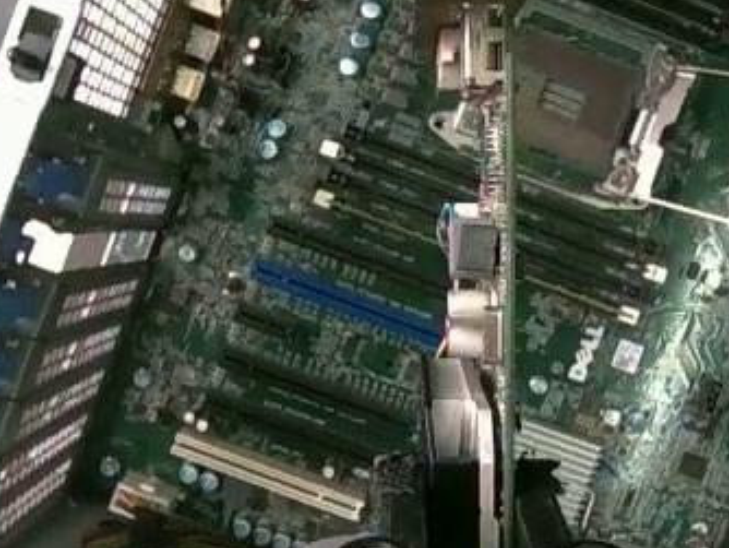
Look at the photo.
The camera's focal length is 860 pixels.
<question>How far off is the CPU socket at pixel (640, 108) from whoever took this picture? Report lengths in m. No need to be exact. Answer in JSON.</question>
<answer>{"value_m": 0.37}</answer>
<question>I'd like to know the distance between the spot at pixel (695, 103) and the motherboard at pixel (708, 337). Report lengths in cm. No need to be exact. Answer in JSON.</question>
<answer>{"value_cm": 10}</answer>
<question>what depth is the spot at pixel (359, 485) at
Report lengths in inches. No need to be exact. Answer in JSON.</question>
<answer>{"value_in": 15}</answer>
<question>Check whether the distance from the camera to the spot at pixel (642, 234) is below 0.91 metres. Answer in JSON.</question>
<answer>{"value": true}</answer>
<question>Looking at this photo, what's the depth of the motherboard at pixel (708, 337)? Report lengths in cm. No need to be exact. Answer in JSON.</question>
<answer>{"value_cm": 38}</answer>
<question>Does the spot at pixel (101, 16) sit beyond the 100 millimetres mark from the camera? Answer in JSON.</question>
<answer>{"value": true}</answer>
